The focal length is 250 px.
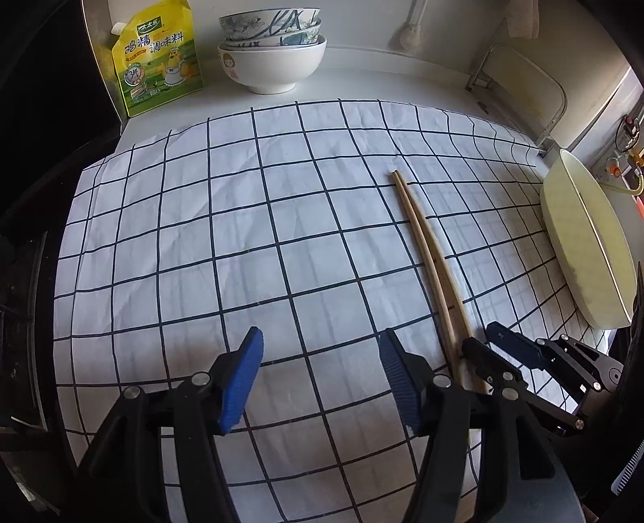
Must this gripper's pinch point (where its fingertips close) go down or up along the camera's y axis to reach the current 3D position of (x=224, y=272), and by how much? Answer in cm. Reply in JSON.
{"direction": "up", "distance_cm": 3.3}

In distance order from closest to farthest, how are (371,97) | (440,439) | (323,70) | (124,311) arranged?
1. (440,439)
2. (124,311)
3. (371,97)
4. (323,70)

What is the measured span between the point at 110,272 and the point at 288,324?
156 mm

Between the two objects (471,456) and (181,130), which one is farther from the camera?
(181,130)

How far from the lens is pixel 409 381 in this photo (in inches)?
3.11

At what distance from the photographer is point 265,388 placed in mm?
135

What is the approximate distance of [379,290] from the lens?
167mm

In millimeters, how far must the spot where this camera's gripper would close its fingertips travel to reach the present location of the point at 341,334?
27

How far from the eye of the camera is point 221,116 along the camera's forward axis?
0.204 m

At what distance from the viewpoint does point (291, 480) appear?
0.112 m

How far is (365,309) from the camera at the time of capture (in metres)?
0.161

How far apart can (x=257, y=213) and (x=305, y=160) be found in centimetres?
6.9

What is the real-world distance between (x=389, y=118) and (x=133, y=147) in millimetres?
292

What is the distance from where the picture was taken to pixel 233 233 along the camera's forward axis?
173mm

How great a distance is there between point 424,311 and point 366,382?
0.066 m

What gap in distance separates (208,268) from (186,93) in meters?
0.297

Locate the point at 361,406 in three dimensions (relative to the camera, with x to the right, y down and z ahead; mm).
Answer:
(25, 86, 136)

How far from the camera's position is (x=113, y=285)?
0.144 metres

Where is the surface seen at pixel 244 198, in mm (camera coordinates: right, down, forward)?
(-61, -57, 185)

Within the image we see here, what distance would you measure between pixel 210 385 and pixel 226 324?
3.12 inches

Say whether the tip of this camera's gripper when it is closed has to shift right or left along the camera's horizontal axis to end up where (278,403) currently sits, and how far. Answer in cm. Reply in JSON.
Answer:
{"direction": "left", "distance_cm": 2.6}

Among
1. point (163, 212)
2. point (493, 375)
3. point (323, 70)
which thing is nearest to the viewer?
point (493, 375)

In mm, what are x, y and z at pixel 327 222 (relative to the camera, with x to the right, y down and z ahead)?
(5, -36, 184)

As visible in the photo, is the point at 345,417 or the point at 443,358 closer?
the point at 345,417

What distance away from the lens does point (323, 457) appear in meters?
0.121

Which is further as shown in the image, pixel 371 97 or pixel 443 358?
pixel 371 97

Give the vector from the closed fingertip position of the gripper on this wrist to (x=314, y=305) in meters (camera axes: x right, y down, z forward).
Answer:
(-0.004, -0.012, 0.028)
